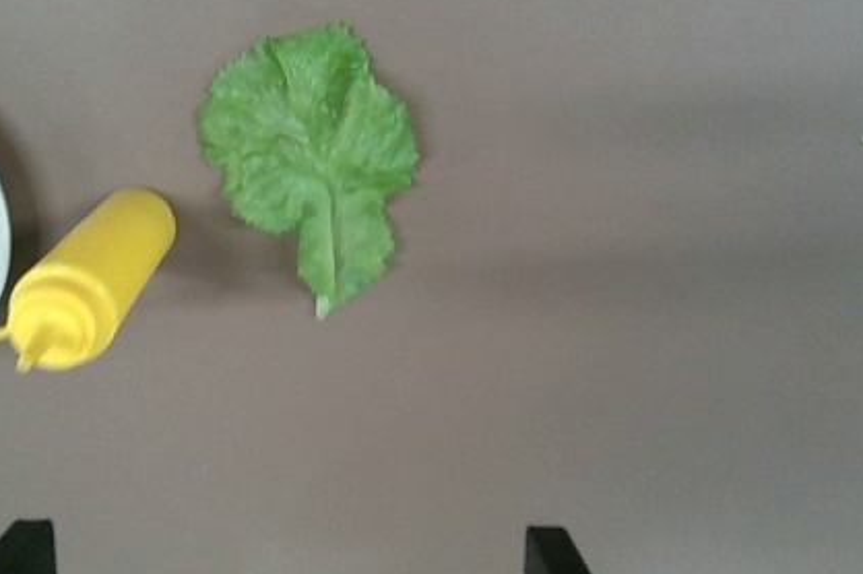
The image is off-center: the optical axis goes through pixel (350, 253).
- camera frame (x right, y down, z forward): where is the green lettuce leaf relative to the fingertip point, in inches?
= (-0.4, -4.8, 11.2)
- Give the coordinates of the yellow squeeze bottle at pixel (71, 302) relative to where the fingertips meet when the gripper is closed, in inches, camera axes x right, y down, z forward.
= (-4.3, -1.5, 7.0)
